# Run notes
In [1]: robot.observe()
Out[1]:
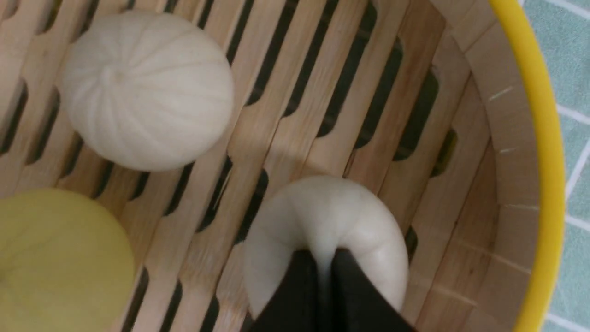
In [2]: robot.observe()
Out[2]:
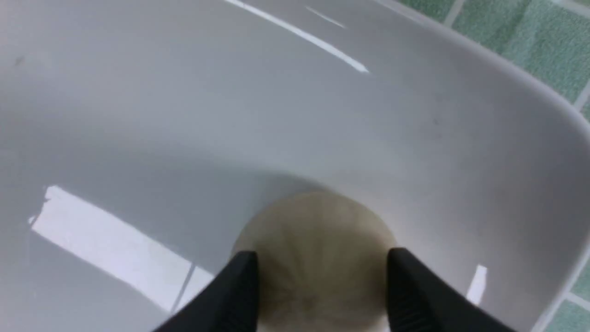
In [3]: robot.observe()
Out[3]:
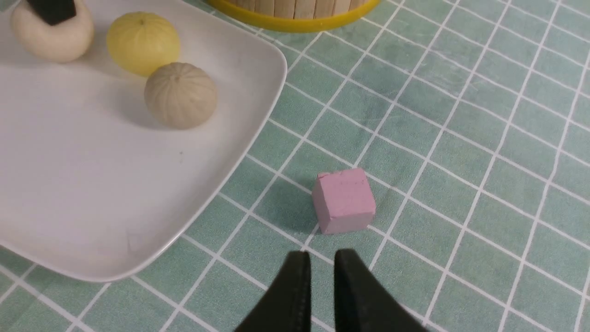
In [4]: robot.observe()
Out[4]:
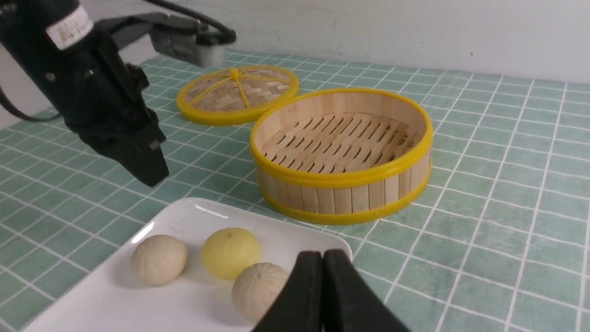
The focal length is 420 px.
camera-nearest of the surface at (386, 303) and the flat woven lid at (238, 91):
The surface at (386, 303)
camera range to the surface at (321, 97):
21.5 in
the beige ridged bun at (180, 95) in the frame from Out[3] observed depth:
11.2 in
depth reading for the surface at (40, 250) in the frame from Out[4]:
17.8 in
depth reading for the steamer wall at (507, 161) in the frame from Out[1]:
5.7 in
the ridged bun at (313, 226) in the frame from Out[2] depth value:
4.5 in
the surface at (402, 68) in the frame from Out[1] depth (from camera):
5.9 in
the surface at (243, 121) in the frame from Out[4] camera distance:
24.8 in
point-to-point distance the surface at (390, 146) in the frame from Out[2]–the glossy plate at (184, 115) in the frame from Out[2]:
2.7 in
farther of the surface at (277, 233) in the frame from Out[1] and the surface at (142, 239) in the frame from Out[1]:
The surface at (142, 239) in the frame from Out[1]
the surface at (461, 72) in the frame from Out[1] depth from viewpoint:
5.9 in
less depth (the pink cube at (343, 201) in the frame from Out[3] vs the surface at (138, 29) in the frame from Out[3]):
The pink cube at (343, 201) in the frame from Out[3]
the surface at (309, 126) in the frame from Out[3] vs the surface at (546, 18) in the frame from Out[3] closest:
The surface at (309, 126) in the frame from Out[3]
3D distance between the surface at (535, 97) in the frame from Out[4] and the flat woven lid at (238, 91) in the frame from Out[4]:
17.2 in
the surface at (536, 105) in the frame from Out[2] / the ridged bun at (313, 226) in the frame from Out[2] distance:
3.0 in
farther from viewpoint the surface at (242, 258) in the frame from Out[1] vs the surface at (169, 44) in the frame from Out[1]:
The surface at (242, 258) in the frame from Out[1]
